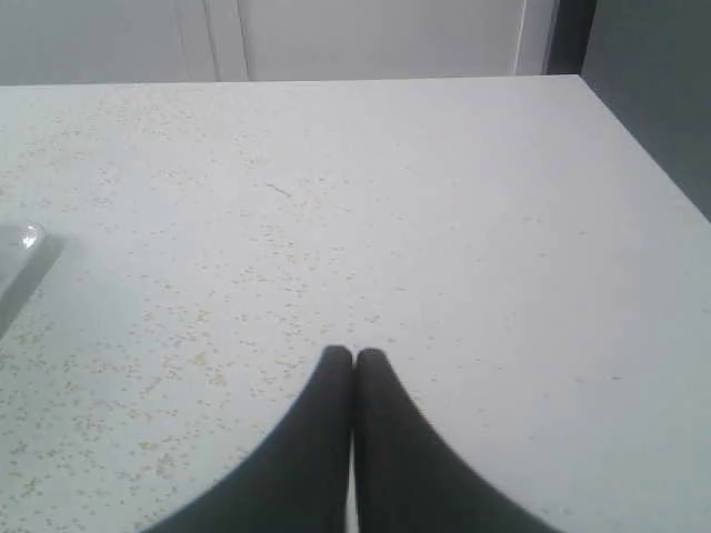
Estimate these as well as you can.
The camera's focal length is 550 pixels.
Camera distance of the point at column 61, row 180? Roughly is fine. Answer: 51 cm.
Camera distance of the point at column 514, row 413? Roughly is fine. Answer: 29 cm.
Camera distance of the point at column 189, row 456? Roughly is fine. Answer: 28 cm.
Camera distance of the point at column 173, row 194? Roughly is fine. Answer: 48 cm.
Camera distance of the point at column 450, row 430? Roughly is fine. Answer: 29 cm.
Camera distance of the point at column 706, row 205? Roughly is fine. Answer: 45 cm.
